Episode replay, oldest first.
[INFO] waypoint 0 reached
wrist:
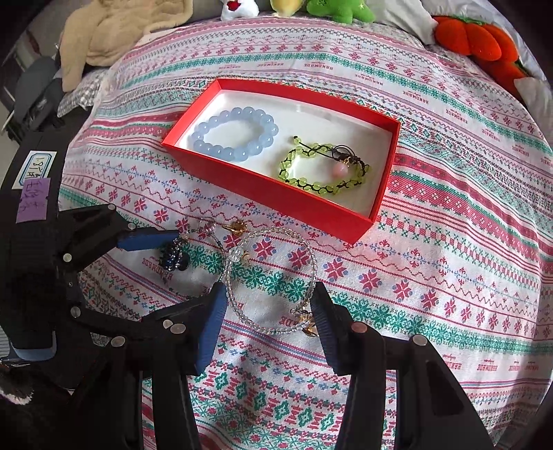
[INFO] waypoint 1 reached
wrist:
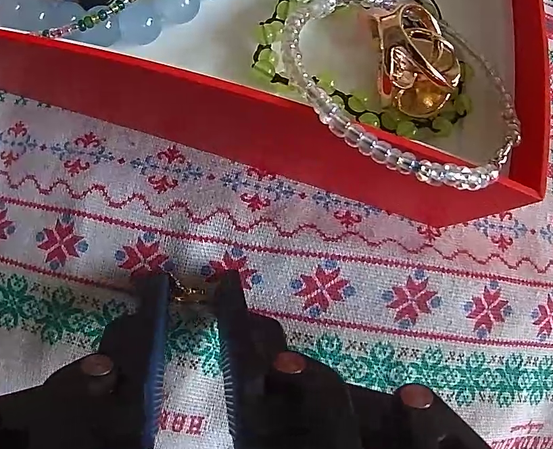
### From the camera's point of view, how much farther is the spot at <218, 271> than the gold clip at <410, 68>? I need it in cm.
2.9

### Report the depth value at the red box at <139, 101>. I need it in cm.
10.8

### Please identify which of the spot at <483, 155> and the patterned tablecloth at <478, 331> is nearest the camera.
spot at <483, 155>

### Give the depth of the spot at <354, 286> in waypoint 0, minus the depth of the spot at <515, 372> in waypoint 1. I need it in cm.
2.5

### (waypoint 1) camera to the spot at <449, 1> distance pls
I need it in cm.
11.4

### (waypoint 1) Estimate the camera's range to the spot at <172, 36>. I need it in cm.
10.6

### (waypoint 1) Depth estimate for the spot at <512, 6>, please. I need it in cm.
11.0

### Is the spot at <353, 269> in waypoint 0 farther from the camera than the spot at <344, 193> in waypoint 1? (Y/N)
Y

